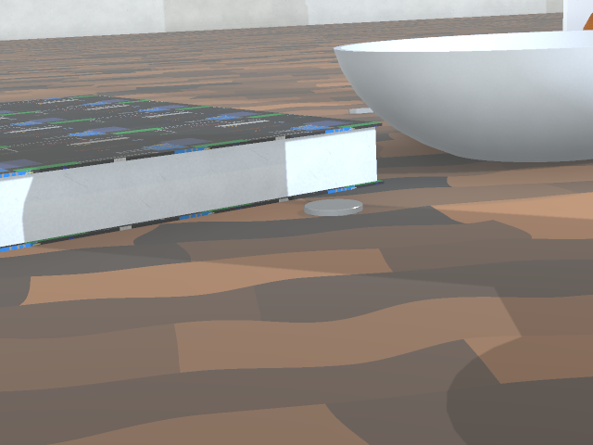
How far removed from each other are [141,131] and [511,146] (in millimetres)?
135

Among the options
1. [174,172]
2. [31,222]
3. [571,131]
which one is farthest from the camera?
[571,131]

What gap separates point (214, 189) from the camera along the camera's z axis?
32.4 cm

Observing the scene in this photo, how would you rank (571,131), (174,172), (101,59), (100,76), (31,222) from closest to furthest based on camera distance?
(31,222) → (174,172) → (571,131) → (100,76) → (101,59)

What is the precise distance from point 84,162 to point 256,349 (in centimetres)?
12.3

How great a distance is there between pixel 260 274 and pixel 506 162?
0.177 meters

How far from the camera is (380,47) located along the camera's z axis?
0.471 meters

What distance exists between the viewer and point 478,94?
1.168 ft

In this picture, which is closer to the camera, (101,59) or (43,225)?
(43,225)

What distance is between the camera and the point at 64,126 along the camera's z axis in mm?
396

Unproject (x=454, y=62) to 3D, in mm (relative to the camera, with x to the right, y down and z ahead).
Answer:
(54, -55, 353)

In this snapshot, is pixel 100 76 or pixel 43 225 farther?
pixel 100 76

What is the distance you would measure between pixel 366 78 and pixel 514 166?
2.55 inches

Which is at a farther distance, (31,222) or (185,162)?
(185,162)

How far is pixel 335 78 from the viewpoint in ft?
2.921

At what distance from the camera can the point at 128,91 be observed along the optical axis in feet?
2.806

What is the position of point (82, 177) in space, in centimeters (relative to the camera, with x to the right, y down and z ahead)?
(-6.2, -1.3, 29.8)

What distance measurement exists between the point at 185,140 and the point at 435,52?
0.092 metres

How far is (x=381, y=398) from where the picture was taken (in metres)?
0.167

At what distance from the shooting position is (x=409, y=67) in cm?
36.5

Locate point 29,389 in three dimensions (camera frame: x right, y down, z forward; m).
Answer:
(-0.046, 0.029, 0.178)

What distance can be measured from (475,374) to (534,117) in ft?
0.654

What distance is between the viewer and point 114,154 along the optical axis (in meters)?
0.311
